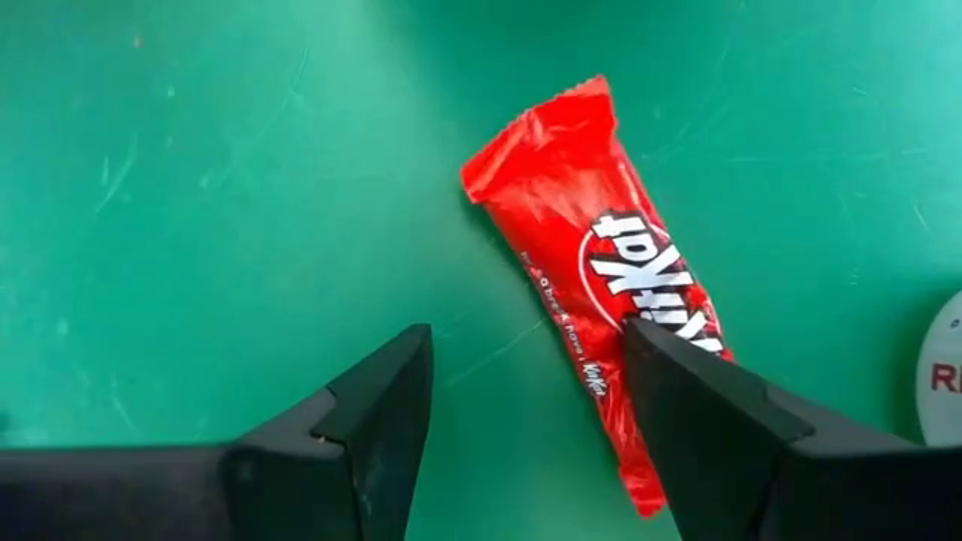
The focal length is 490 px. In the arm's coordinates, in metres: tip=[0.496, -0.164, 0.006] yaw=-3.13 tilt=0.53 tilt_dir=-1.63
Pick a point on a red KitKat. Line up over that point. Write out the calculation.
Red KitKat: pixel (609, 286)
Spot straight below the gripper: (525, 351)
Gap right in the image ≈ 0.017 m
Gap up in the image ≈ 0.014 m
Image right, in the arm's axes = (cos(yaw), sin(yaw)) = (cos(-3.13), sin(-3.13)) = (-1.000, -0.012)
Image up, in the arm's axes = (-sin(yaw), cos(yaw)) = (0.012, -1.000)
Move = gap right × image right + gap up × image up = 0.017 × (-1.000, -0.012) + 0.014 × (0.012, -1.000) = (-0.017, -0.014) m
Goal = tip + move = (0.496, -0.164) + (-0.017, -0.014) = (0.479, -0.178) m
Distance to move = √((-0.017)² + (-0.014)²) = 0.022 m
Lined up to begin with (within 0.02 m)? 0.022 ≥ 0.02, so no
